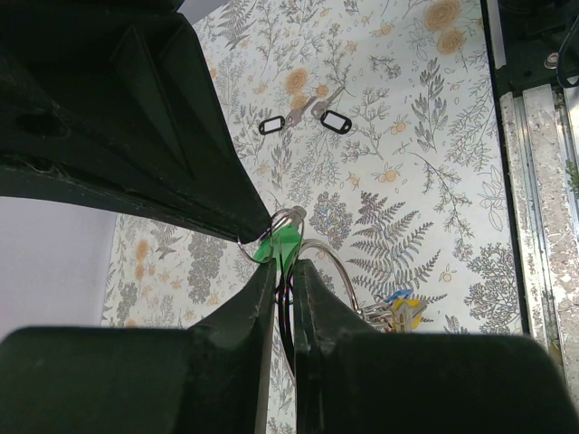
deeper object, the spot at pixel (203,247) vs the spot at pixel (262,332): The spot at pixel (203,247).
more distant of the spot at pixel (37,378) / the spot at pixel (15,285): The spot at pixel (15,285).
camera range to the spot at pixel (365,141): 16.5 inches.
